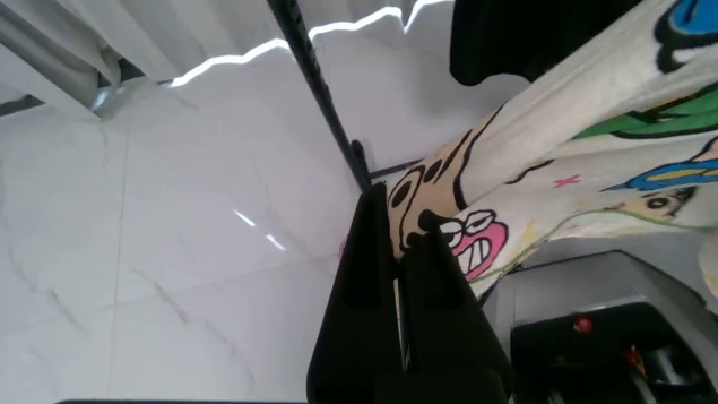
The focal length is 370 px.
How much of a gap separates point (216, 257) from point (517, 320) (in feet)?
2.809

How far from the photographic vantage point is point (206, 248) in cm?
113.9

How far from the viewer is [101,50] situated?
130.4cm

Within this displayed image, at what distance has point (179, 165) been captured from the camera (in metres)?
1.276

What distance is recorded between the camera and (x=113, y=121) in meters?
1.399

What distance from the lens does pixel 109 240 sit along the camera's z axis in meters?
1.212

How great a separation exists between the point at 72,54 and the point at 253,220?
892 millimetres

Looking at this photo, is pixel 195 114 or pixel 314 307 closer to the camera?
pixel 314 307

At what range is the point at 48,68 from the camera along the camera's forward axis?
1220mm

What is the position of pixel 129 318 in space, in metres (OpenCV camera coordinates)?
(-0.697, 0.355, 1.095)

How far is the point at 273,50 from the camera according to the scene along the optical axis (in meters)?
1.385

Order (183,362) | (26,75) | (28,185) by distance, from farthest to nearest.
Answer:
(28,185)
(26,75)
(183,362)

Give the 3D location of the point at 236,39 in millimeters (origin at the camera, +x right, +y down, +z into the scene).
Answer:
(-448, -600, 1339)

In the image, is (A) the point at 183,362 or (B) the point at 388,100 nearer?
(A) the point at 183,362

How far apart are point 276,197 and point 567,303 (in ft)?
2.747

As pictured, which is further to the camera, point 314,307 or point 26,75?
point 26,75

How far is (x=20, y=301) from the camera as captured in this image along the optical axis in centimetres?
118.4

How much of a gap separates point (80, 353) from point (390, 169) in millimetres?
1091

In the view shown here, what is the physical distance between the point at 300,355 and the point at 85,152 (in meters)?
1.143

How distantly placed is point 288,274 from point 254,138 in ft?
1.640

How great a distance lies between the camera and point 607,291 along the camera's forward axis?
2.250 ft

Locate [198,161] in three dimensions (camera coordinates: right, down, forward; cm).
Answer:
(-55.8, -14.2, 126.8)

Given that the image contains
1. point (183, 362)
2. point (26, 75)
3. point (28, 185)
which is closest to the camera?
point (183, 362)
